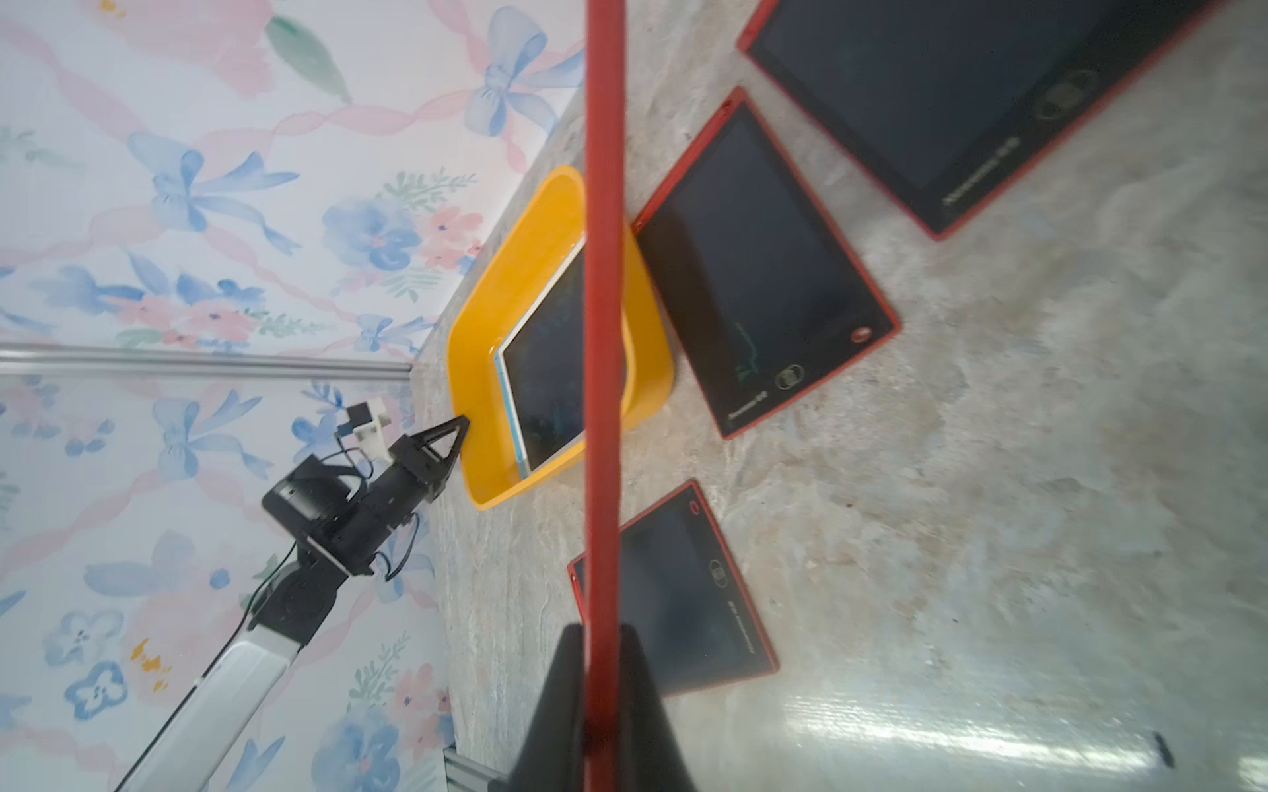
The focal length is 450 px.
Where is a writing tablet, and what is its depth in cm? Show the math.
Pixel: (776, 306)
Endpoints: (667, 311), (821, 207)
Apparent size = √((821 − 667)² + (311 − 207)²) = 186 px
Actual size ≈ 14.7 cm
Depth = focal length × actual size / apparent size = 450 × 14.7 / 186 = 35.6 cm
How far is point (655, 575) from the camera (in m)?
0.430
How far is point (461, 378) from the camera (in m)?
0.639
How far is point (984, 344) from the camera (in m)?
0.242
